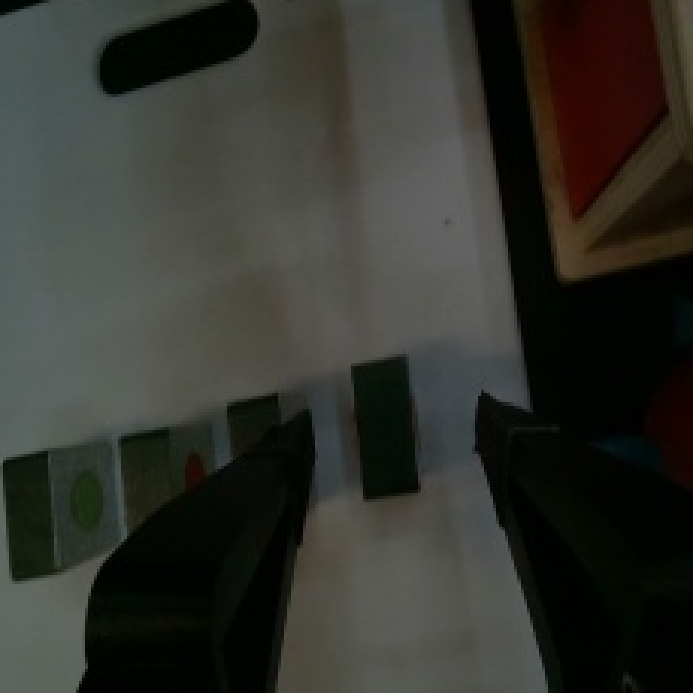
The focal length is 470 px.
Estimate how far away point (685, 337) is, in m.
0.20
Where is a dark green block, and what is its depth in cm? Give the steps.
Pixel: (382, 388)
Endpoints: (357, 431), (414, 425)
Size in the image = √((414 - 357)² + (431 - 425)²) = 57 px
Real size ≈ 2.1 cm
Distance = focal length · real size / size in the image = 470 · 2.1 / 57 = 17.3 cm
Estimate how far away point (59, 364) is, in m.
0.22
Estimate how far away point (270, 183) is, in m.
0.22
